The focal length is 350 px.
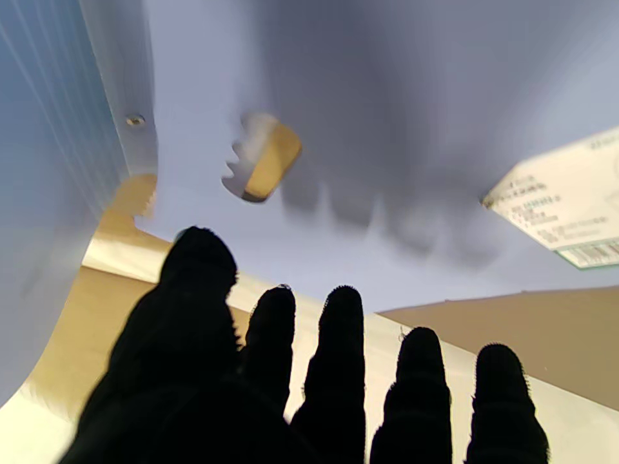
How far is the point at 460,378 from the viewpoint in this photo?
43.7cm

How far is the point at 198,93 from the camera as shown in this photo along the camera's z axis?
0.586 feet

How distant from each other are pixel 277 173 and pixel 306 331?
318mm

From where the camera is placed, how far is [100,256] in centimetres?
63.7

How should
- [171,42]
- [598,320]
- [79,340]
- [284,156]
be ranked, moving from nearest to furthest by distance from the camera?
1. [171,42]
2. [284,156]
3. [598,320]
4. [79,340]

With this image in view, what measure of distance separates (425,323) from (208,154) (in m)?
0.328

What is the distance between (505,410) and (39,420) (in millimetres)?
606

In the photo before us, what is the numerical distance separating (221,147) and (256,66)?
76 millimetres

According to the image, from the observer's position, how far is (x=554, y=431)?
0.397 metres

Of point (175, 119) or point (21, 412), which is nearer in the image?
point (175, 119)

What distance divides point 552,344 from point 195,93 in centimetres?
36.1

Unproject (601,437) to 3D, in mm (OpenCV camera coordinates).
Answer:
(347, 244, 388)

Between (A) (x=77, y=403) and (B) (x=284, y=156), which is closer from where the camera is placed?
(B) (x=284, y=156)

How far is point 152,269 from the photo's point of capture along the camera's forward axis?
1.977 feet

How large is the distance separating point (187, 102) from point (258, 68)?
0.057 m

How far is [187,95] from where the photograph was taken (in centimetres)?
18.3

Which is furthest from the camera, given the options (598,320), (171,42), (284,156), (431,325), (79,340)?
(79,340)

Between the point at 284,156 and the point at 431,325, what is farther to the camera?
the point at 431,325

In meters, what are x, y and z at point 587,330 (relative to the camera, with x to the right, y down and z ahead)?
(0.220, 0.078, 0.263)

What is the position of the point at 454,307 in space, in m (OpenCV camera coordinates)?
(0.146, 0.076, 0.345)

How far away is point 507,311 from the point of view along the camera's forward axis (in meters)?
0.294

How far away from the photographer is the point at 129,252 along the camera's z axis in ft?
2.059

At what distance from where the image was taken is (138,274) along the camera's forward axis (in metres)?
0.604
